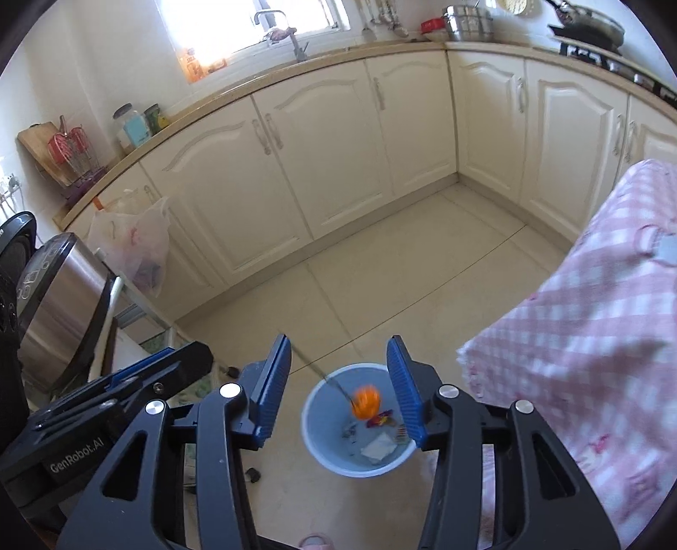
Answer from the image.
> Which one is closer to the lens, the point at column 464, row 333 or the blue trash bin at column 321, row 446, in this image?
blue trash bin at column 321, row 446
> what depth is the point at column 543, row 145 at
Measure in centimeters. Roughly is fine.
66
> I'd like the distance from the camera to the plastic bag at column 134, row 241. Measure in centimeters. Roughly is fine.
64
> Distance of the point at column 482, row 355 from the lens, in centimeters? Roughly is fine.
31
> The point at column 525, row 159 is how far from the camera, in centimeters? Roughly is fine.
79
